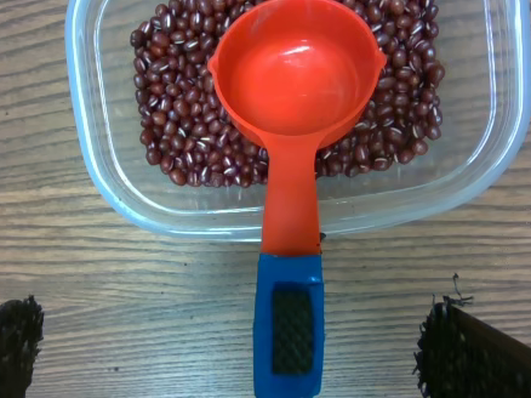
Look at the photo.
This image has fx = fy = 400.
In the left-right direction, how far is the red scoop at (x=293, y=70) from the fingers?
2.4 cm to the right
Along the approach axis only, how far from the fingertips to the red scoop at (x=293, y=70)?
~9.9 cm
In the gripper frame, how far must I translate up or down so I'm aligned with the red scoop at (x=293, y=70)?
4.3 cm up
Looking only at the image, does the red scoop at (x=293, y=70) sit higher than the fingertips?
yes
